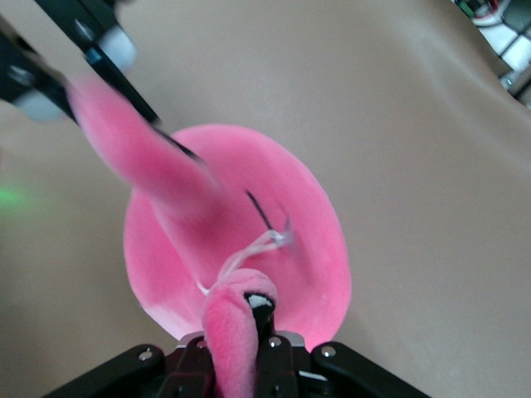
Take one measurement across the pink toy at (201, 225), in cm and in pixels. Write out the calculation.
Actual size ≈ 12.9 cm
Opposite edges: (125, 251), (320, 187)
Size in pixels = √((320 − 125)² + (251 − 187)²) = 205 px
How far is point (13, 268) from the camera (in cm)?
63.4
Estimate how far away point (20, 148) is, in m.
0.71
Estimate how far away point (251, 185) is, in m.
0.20
